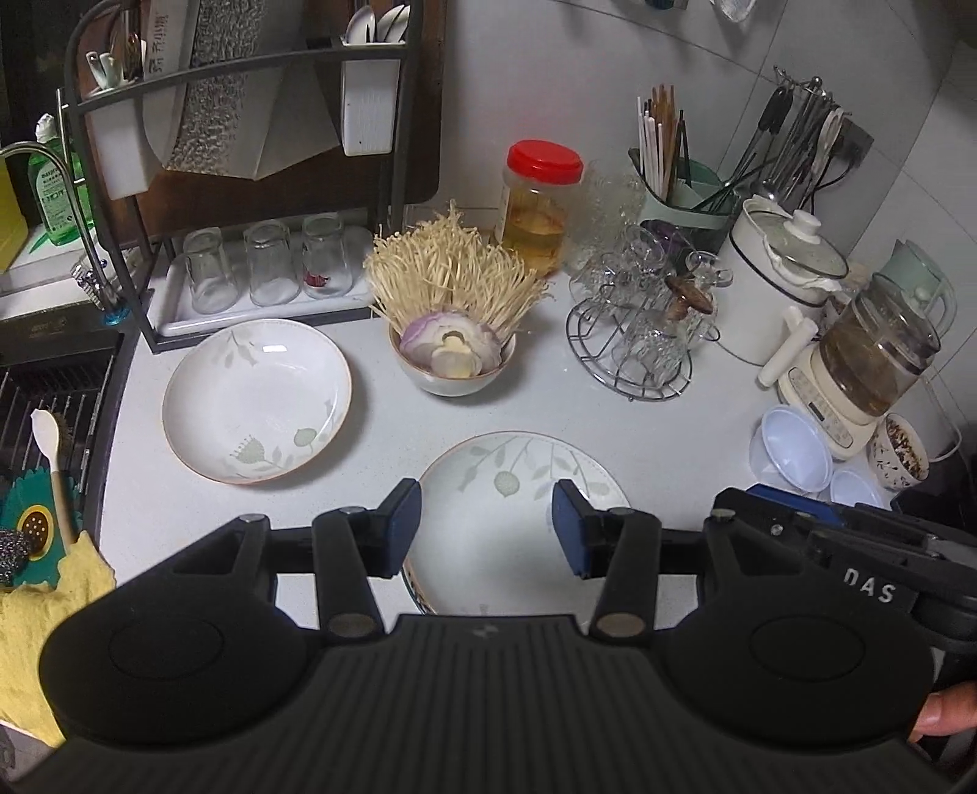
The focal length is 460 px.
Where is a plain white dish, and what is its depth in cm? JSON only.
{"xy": [788, 451], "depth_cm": 49.2}
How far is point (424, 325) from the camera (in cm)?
37.3
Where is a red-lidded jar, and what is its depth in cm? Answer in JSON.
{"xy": [541, 174], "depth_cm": 49.2}
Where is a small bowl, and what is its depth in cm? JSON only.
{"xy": [446, 387], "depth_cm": 40.4}
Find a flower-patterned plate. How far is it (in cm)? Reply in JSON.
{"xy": [256, 400], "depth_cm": 40.4}
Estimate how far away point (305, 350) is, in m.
0.43
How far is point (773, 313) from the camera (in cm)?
50.9
